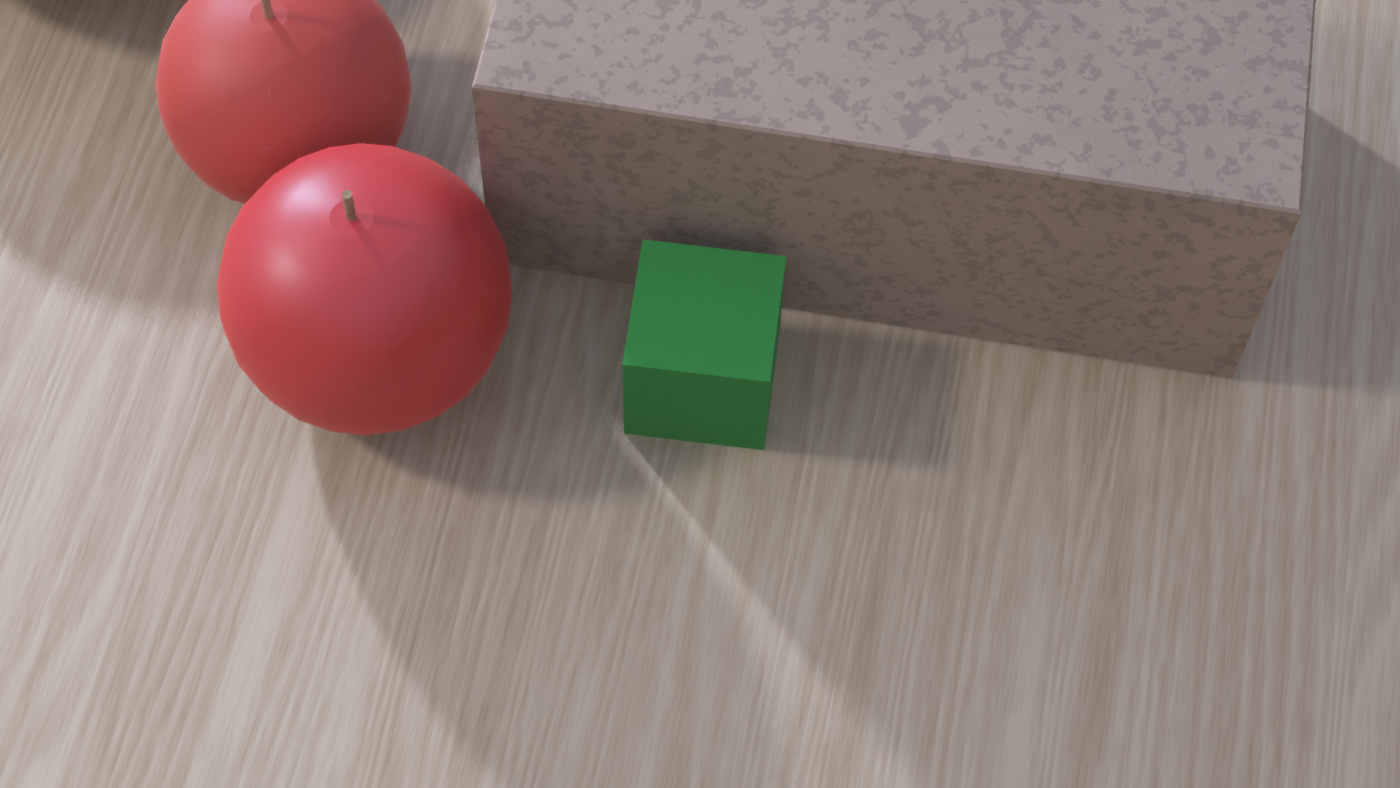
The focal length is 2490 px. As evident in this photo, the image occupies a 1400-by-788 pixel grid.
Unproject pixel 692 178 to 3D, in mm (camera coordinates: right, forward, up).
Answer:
(-2, 636, 55)

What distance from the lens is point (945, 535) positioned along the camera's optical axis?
2.142 ft

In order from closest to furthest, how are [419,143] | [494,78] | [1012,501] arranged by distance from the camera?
[494,78] < [1012,501] < [419,143]

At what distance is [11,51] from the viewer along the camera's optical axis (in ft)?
2.372

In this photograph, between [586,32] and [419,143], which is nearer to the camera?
[586,32]

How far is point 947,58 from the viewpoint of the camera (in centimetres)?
62.3

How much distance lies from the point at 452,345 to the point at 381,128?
78 mm

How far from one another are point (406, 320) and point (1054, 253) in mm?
166

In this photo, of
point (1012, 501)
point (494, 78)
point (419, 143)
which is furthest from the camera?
point (419, 143)

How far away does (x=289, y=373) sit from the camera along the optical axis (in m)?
0.619

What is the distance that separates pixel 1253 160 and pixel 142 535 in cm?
29.9

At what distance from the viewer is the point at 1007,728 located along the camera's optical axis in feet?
2.058

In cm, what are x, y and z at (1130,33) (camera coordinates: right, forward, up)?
(10.8, 62.8, 9.1)

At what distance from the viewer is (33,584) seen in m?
0.642

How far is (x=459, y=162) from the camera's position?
707 millimetres

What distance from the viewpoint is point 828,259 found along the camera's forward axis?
2.161 feet

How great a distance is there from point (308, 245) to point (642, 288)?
0.088m

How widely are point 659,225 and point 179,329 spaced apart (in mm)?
136

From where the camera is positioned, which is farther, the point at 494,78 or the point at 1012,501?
the point at 1012,501

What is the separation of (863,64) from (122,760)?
0.253 meters

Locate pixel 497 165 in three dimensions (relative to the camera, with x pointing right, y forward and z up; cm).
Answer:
(-5.3, 64.7, 5.9)

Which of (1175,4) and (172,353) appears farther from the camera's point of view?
(172,353)

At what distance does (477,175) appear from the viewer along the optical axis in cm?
70.5
